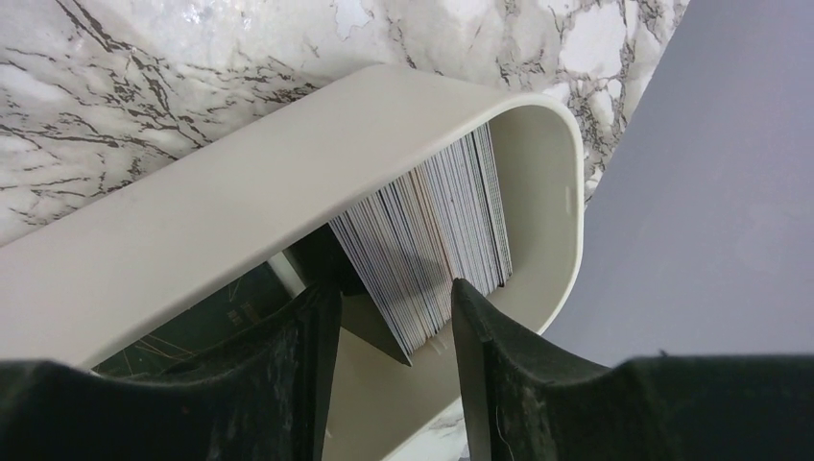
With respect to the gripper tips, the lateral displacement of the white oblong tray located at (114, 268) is 6.5 centimetres left.
